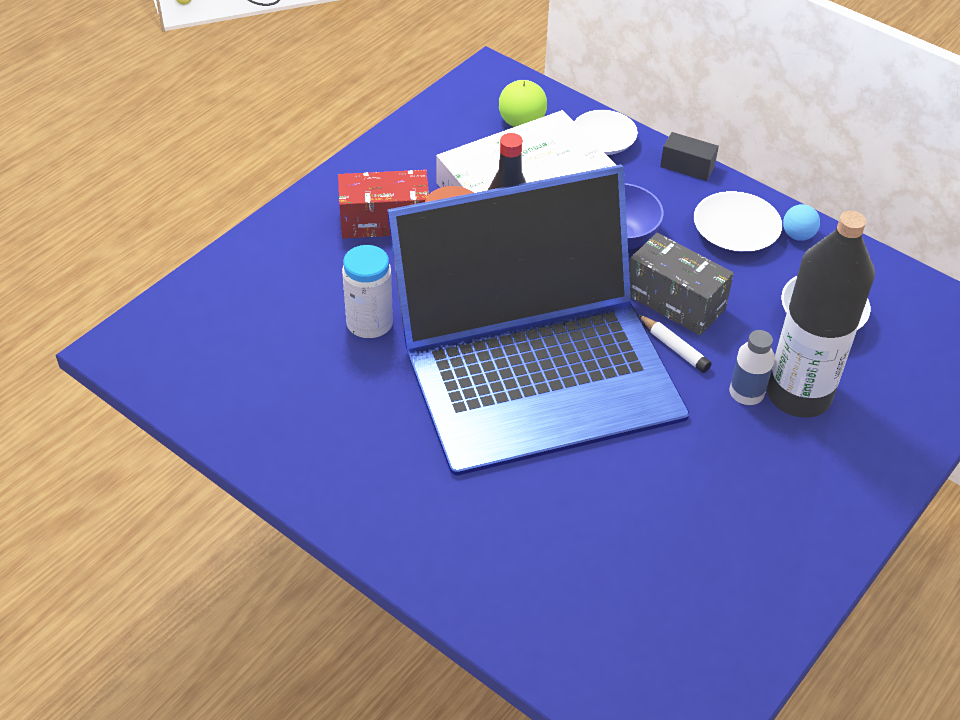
Quick one: depth of the point at (x=389, y=103)?
1) 317 centimeters
2) 533 centimeters
1)
please estimate depth for the ball at (x=801, y=222)
1) 194 centimeters
2) 914 centimeters
3) 422 centimeters
4) 1981 centimeters
1)
I'd like to know how much farther the box at (x=689, y=156) is than the jar at (x=367, y=291) from where the camera is.
1) 56 centimeters
2) 29 centimeters
2)
I'd like to know the distance between the box at (x=689, y=156) and the marker at (x=677, y=344).
1) 19 centimeters
2) 37 centimeters
2)
Report the depth value at the marker at (x=677, y=344).
1) 182 centimeters
2) 303 centimeters
1)
Tell me the distance between the camera and the point at (x=500, y=222).
1) 111 centimeters
2) 177 centimeters
3) 283 centimeters
4) 452 centimeters
2)
